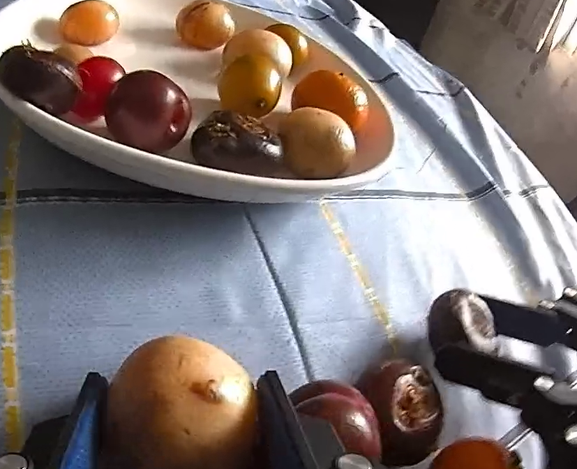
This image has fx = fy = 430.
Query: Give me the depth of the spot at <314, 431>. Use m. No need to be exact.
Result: The z-distance from the camera to the spot at <314, 431> is 0.09 meters.
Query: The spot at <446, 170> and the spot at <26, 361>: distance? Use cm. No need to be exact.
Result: The spot at <446, 170> and the spot at <26, 361> are 33 centimeters apart.
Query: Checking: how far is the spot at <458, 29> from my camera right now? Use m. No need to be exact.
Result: Seen from the camera, the spot at <458, 29> lies at a depth of 1.45 meters.
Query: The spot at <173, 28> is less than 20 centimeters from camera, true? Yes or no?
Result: No.
